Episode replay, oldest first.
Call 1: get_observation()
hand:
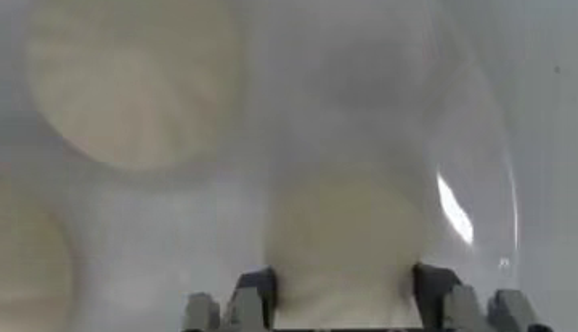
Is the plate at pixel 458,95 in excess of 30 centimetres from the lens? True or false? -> false
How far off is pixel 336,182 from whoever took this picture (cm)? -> 24.5 centimetres
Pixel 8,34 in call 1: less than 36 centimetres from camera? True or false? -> true
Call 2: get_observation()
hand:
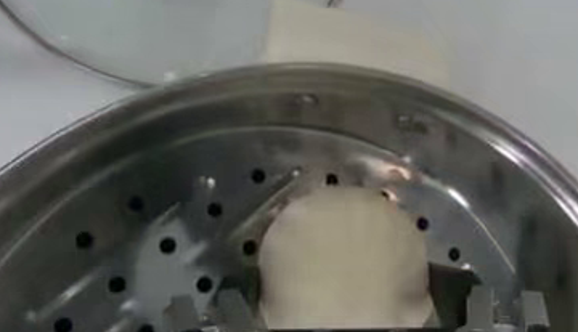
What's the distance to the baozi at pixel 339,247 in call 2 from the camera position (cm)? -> 23.6 centimetres
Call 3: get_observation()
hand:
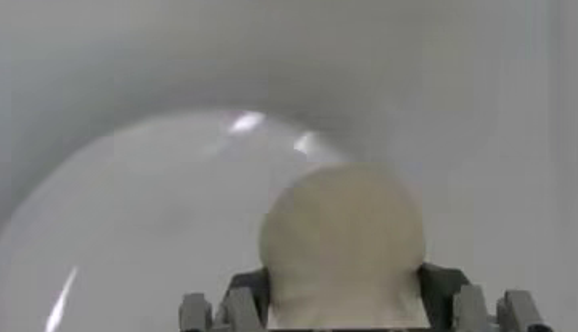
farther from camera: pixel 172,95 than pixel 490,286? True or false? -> false
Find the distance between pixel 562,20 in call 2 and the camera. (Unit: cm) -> 48.2 centimetres
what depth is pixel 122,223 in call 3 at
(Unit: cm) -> 38.0 centimetres
